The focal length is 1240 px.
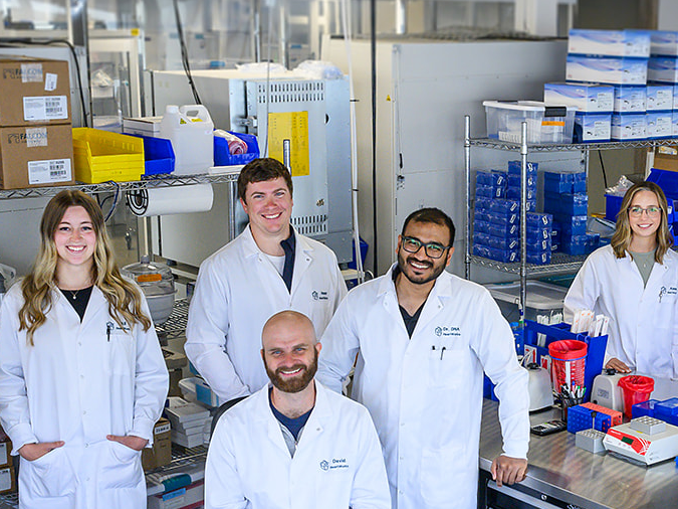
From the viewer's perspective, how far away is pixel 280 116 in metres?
5.35

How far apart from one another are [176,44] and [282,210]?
18.2ft

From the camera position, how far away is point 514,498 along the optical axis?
3952 mm

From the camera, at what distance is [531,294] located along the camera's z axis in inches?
240

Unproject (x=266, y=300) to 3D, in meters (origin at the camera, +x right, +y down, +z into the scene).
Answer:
(-0.25, 0.16, 4.41)

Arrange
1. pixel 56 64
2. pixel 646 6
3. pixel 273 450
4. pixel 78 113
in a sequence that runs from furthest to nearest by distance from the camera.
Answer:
pixel 646 6 > pixel 78 113 > pixel 56 64 > pixel 273 450

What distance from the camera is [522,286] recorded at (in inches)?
225

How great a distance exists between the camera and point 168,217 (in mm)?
5695

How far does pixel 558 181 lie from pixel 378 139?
922 mm

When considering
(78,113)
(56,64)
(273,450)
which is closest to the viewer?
(273,450)

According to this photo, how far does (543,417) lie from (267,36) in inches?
244

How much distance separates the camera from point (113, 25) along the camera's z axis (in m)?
9.43

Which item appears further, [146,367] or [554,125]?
[554,125]

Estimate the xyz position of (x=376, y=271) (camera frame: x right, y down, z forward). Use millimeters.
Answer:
(187, 83, 6161)

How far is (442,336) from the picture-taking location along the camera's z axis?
387 centimetres

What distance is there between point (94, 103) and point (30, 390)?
4.08 meters

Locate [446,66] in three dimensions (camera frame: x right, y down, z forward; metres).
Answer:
(0.52, -0.89, 5.97)

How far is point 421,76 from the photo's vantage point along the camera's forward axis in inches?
232

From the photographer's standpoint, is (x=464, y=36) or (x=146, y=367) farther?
(x=464, y=36)

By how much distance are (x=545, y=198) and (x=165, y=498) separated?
261cm

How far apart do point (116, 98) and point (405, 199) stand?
2263mm

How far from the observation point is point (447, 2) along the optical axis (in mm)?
10755
